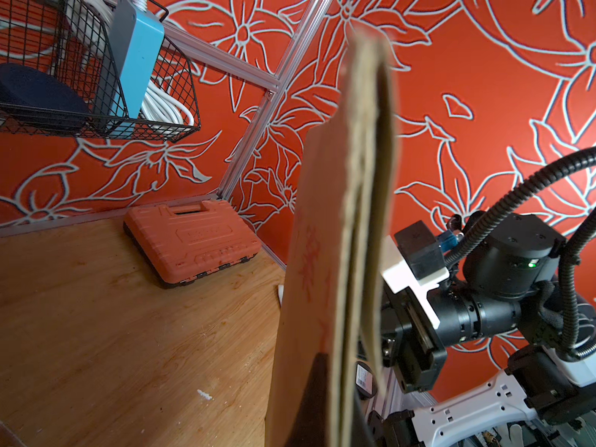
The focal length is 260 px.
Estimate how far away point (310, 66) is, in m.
0.73
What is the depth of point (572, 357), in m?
0.27
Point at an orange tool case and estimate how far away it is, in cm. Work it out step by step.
Pixel: (192, 241)
Edges: (139, 248), (256, 236)
Size in the image = √((256 − 139)² + (248 − 236)²) = 118 px
Actual size ≈ 27.3 cm
Distance from the camera = focal length × actual size / size in the image = 260 × 27.3 / 118 = 60.2 cm
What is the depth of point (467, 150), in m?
0.63
